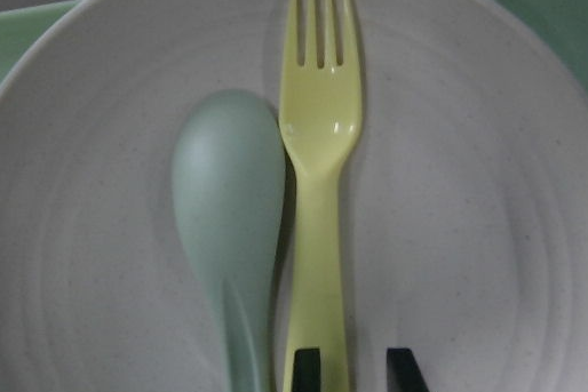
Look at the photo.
Counting items across the picture from one side, which side, right or left, should you count from for the pale-yellow fork at (320, 201) to be counted before the grey-green spoon at (229, 190)?
=> right
Suppose the right side of the image were blacked out. Would the part of the off-white plate at (493, 260) be hidden?
=> yes
To make the grey-green spoon at (229, 190)'s bounding box enclose the pale-yellow fork at (320, 201) as well, do you extend it on the left or right side?
=> right
